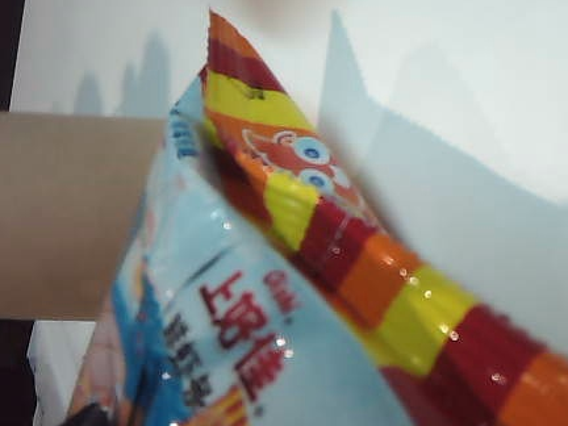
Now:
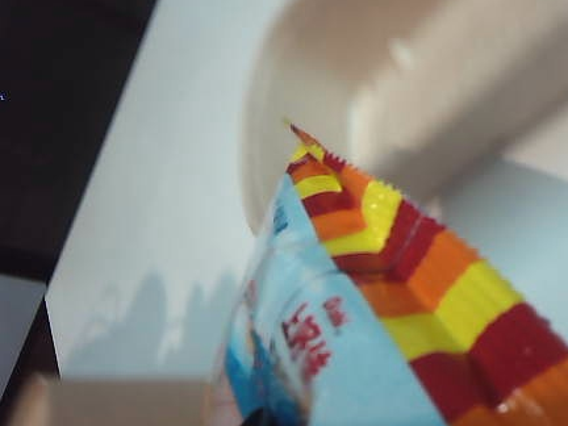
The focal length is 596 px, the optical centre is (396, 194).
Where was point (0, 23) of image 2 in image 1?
out of view
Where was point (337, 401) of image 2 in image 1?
moved
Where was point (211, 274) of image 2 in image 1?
[127, 52]
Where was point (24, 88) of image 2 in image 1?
out of view
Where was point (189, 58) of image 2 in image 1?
out of view
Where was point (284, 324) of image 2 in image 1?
on the gripper
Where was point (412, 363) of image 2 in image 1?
moved
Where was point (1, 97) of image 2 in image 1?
out of view
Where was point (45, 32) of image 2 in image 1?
out of view
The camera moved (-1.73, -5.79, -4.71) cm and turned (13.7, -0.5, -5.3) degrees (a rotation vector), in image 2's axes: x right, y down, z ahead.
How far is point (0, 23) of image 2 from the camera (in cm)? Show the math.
Match in image 1: out of view, so can't triangulate
Depth ≈ 221.7 cm
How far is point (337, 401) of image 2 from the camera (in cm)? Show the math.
Match in image 1: it moved, so can't triangulate
Depth ≈ 7.5 cm
